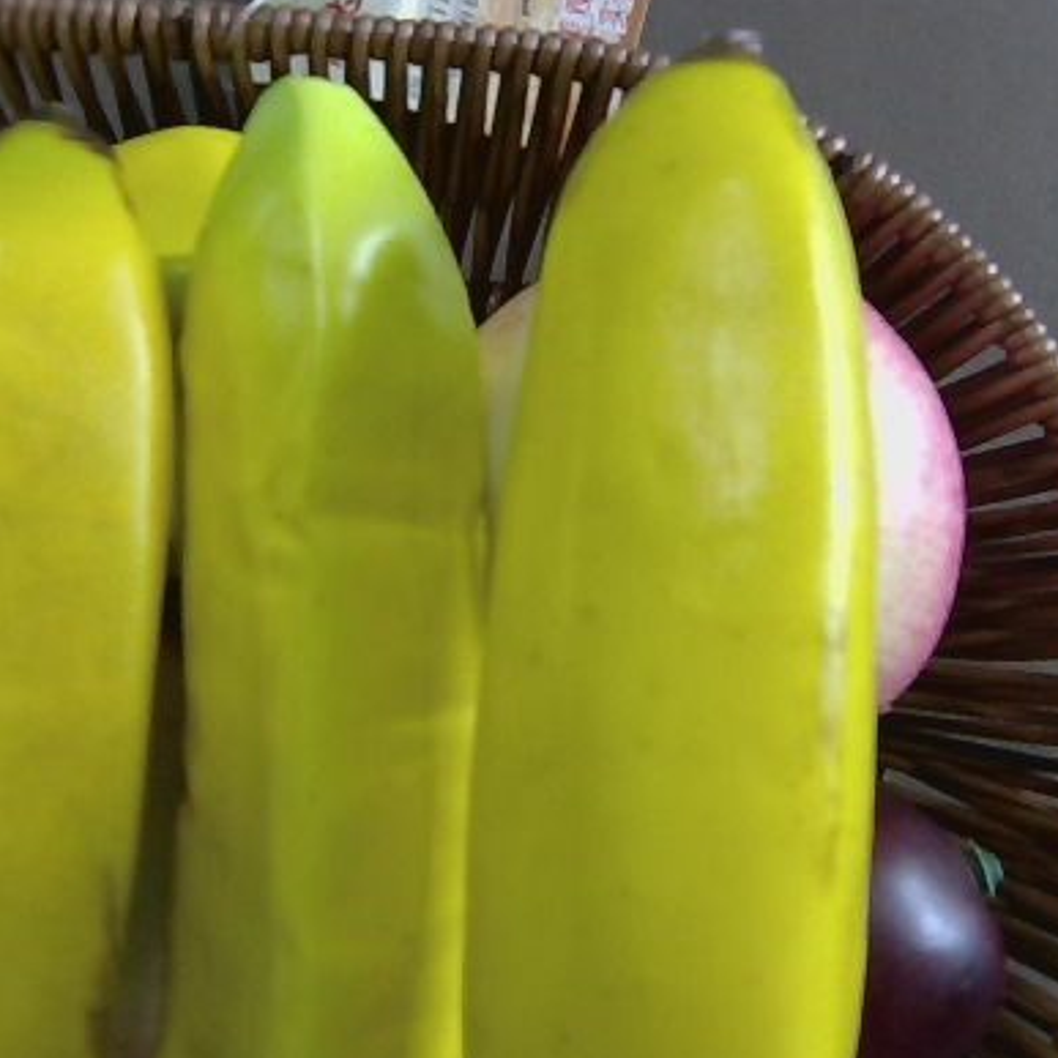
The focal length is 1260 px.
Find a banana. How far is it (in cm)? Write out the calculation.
Position in the image: (671, 755)
Opposite edges: (490, 600), (870, 617)
Apparent size = √((870 - 490)² + (617 - 600)²) = 380 px
True size ≈ 3.0 cm
Distance from the camera = focal length · true size / apparent size = 1260 · 3.0 / 380 = 9.9 cm
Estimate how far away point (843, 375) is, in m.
0.10
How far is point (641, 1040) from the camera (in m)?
0.09
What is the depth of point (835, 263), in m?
0.10
